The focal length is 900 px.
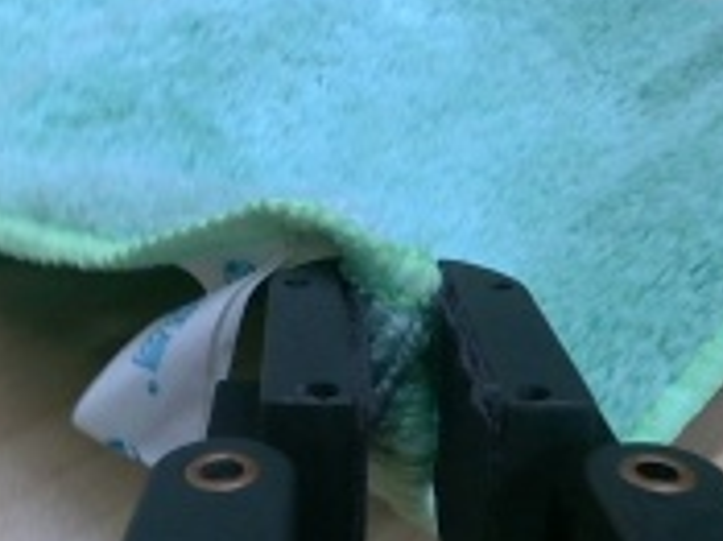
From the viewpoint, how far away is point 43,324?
0.17m

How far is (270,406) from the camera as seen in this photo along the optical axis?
8.1 cm

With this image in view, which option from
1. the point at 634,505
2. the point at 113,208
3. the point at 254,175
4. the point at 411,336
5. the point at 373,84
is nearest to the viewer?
the point at 634,505

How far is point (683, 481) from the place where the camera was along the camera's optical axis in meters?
0.07

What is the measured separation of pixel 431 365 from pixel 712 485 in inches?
1.57

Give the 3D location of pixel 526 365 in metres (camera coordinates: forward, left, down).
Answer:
(0.087, -0.016, 0.009)

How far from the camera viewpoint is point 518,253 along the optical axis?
192 millimetres

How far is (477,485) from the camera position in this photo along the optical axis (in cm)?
8.4

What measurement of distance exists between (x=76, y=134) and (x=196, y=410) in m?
0.09

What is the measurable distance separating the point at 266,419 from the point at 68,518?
80mm

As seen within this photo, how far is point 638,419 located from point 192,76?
12.5cm

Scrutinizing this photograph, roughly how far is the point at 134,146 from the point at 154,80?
0.077 feet

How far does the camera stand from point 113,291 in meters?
0.18

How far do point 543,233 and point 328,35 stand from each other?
8.0cm

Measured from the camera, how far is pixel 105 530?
0.474 feet

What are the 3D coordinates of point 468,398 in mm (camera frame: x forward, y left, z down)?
(88, -10, 13)

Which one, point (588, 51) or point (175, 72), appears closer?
point (175, 72)

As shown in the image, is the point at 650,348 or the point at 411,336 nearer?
the point at 411,336

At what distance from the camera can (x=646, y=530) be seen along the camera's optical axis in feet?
0.21

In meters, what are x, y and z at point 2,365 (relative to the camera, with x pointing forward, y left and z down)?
(0.159, 0.065, 0.017)

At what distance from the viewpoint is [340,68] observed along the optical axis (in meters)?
0.23

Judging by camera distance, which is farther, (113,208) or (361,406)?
(113,208)

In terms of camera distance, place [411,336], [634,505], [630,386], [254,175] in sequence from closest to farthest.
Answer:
[634,505]
[411,336]
[630,386]
[254,175]
